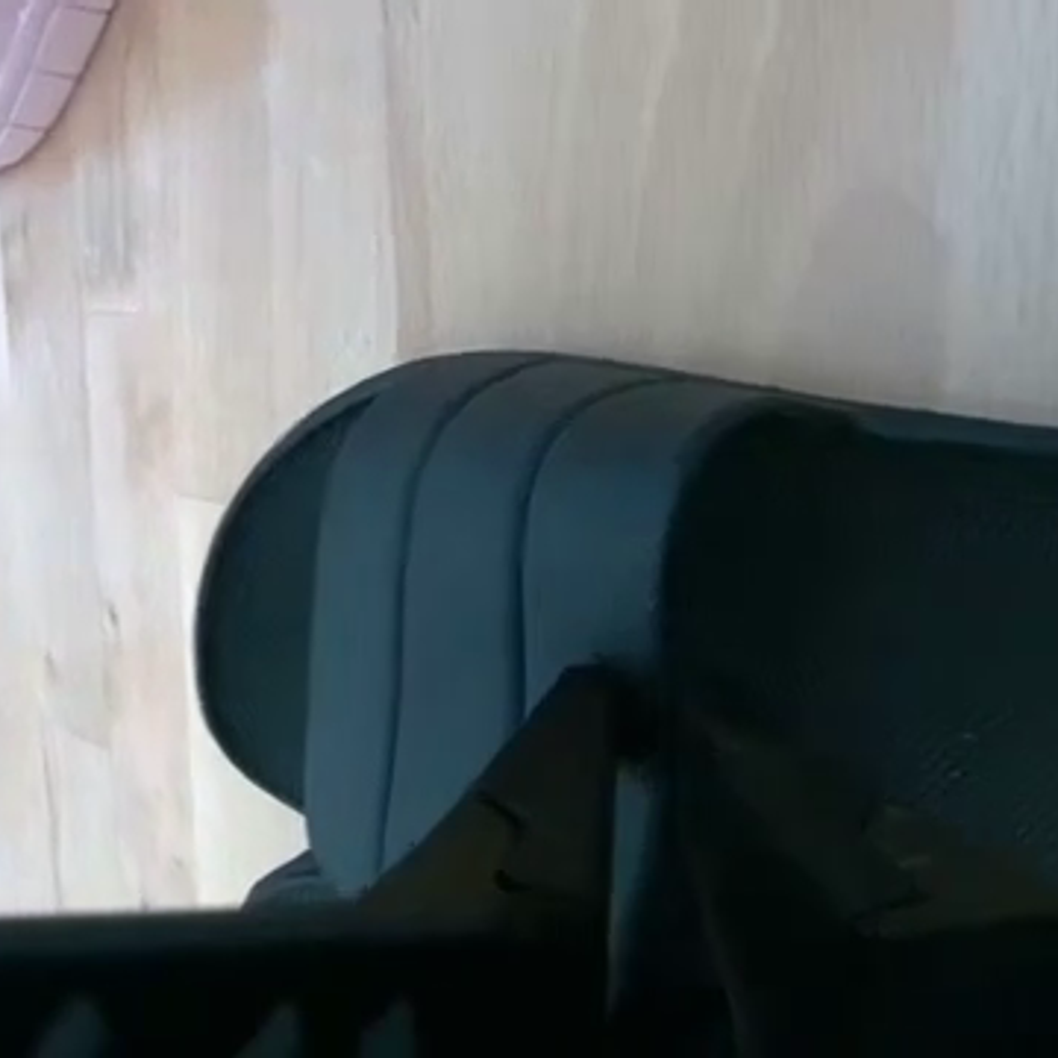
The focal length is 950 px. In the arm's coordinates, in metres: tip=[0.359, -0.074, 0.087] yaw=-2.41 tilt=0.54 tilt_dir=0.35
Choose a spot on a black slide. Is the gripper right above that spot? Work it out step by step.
Black slide: pixel (956, 645)
Where the gripper would land: (789, 606)
Gap right in the image ≈ 0.025 m
Gap up in the image ≈ -0.005 m
Image right, in the arm's axes = (cos(yaw), sin(yaw)) = (cos(-2.41), sin(-2.41)) = (-0.744, -0.668)
Image up, in the arm's axes = (-sin(yaw), cos(yaw)) = (0.668, -0.744)
Move = gap right × image right + gap up × image up = 0.025 × (-0.744, -0.668) + (-0.005) × (0.668, -0.744) = (-0.022, -0.013) m
Target = tip + move = (0.359, -0.074) + (-0.022, -0.013) = (0.337, -0.087) m
Length of the move = √((-0.022)² + (-0.013)²) = 0.026 m
Lined up (within 0.02 m)? 0.026 ≥ 0.02, so no
